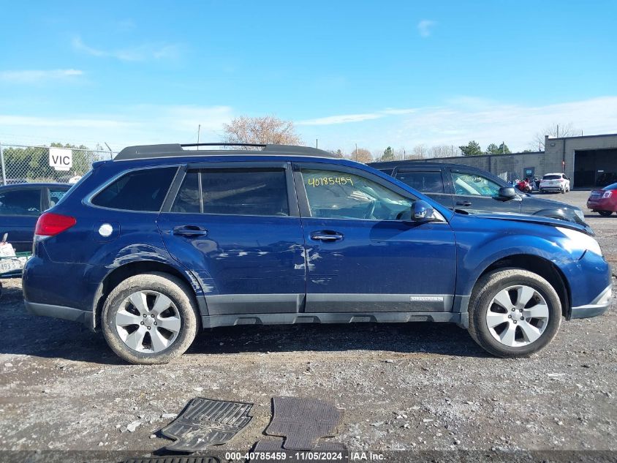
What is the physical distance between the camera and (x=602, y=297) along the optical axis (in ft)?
14.6

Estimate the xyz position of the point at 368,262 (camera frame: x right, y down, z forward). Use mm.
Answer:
(540, 281, 4304)

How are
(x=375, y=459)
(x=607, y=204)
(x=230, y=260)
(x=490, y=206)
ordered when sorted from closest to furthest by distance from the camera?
(x=375, y=459) < (x=230, y=260) < (x=490, y=206) < (x=607, y=204)

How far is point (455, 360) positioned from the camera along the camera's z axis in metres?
4.39

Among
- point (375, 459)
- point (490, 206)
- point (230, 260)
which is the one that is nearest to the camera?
point (375, 459)

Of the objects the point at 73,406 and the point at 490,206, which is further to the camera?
the point at 490,206

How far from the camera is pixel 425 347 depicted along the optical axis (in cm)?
471

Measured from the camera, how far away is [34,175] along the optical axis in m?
13.3

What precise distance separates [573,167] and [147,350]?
54811mm

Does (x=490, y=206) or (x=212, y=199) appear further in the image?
(x=490, y=206)

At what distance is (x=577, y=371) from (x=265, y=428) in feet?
8.96

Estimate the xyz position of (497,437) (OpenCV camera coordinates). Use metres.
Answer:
(1.23, 1.33, 3.12)

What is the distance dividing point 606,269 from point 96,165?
4.90 meters

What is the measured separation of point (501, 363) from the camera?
14.2 ft

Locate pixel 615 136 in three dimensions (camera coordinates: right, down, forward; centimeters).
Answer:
(3006, -929, 4701)

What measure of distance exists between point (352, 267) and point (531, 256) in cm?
167

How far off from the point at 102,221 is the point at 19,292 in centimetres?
375

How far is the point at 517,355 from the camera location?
439 centimetres

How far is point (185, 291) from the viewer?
4.35 metres

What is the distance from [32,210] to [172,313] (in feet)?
16.3

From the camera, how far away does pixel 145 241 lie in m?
4.25

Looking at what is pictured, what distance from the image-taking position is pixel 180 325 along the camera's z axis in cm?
431

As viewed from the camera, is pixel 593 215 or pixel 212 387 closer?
pixel 212 387
